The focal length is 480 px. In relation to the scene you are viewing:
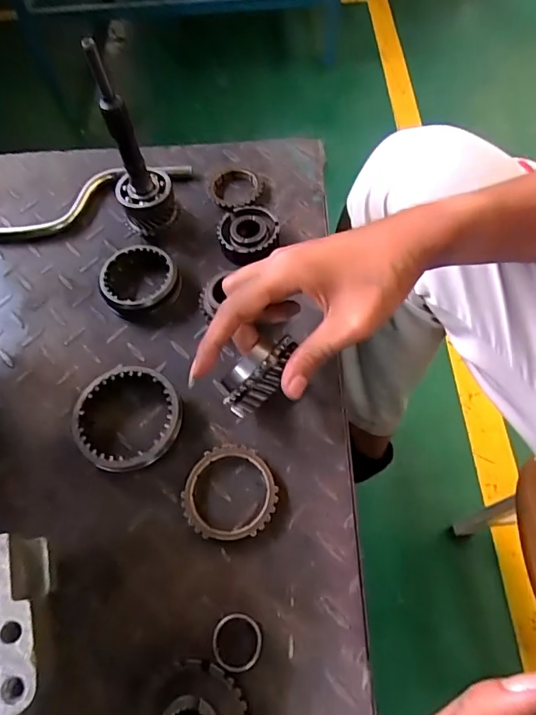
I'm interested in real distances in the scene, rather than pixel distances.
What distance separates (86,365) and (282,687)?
28.0 cm

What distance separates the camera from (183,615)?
1.004 feet

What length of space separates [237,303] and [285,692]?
0.237m

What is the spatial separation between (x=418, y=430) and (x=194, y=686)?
0.950m

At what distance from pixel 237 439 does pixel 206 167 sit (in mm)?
312

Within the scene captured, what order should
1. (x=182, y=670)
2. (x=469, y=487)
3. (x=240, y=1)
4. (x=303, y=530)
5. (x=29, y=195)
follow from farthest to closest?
(x=240, y=1), (x=469, y=487), (x=29, y=195), (x=303, y=530), (x=182, y=670)

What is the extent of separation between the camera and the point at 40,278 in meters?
0.458

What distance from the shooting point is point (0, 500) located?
1.177 feet

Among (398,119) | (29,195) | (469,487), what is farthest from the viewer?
(398,119)

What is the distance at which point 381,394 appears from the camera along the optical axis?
662 mm

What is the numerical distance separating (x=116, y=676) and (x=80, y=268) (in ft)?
1.111

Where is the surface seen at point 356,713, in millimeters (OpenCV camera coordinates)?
(52, 209, 282)

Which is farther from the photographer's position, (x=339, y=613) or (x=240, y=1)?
(x=240, y=1)

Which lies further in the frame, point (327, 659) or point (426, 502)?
point (426, 502)

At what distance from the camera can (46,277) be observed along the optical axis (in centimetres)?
45.9

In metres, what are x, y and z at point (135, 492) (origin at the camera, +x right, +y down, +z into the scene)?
(-0.097, 0.099, 0.353)

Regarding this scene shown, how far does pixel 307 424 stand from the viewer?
36.7 cm

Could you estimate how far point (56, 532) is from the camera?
34.3 centimetres

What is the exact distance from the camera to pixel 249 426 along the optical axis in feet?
1.211

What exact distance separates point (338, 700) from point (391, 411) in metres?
0.432

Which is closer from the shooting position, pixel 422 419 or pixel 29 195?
pixel 29 195

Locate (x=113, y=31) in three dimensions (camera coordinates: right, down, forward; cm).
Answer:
(-66.1, -140.0, 205.8)

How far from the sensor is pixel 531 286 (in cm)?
42.2
